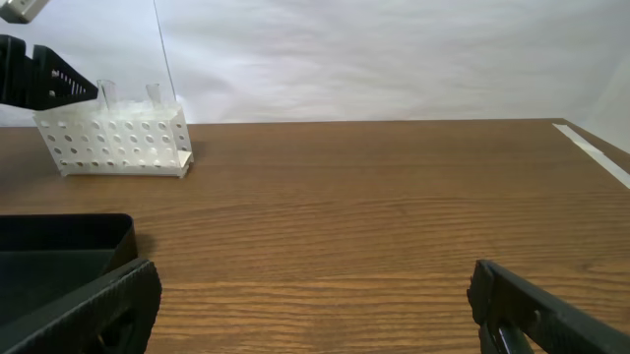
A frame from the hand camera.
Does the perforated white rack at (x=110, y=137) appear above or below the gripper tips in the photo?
Above
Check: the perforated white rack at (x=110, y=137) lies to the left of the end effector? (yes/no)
Yes
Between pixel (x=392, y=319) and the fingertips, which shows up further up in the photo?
The fingertips
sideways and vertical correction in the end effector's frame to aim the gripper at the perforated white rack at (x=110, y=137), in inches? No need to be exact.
Left: 11 in and down: 3 in
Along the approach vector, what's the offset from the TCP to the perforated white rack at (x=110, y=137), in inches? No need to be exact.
13 in
